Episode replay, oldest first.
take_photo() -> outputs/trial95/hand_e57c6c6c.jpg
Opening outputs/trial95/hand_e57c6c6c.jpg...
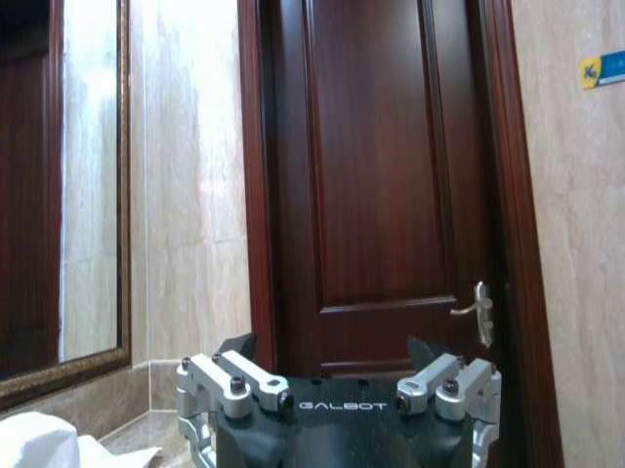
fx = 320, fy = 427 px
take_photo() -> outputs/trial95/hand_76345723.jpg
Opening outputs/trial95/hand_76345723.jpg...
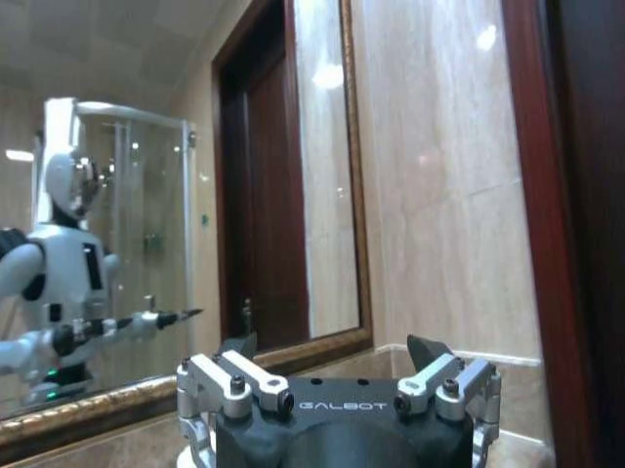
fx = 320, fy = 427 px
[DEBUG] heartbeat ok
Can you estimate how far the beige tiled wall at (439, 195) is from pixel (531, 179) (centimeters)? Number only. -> 21.2
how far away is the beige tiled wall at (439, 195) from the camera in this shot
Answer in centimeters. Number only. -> 81.4
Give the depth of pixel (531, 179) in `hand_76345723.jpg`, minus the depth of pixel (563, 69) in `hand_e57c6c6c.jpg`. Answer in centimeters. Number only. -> -22.4
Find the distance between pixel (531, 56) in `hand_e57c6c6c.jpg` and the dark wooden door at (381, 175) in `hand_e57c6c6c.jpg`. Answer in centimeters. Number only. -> 47.9
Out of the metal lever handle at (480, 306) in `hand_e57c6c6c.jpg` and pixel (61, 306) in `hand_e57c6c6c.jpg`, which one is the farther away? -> pixel (61, 306) in `hand_e57c6c6c.jpg`
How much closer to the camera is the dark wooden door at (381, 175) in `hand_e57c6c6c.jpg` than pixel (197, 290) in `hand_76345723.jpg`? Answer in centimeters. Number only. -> 84.7
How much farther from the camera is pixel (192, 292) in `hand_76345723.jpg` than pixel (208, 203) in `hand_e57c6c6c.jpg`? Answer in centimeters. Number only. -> 83.8
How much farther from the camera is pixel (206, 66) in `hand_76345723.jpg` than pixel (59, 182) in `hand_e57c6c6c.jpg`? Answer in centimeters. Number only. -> 73.3
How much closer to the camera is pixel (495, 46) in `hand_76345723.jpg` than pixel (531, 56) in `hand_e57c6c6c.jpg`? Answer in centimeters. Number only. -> 15.1
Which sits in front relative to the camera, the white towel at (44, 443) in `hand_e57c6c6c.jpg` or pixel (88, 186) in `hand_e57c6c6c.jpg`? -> white towel at (44, 443) in `hand_e57c6c6c.jpg`
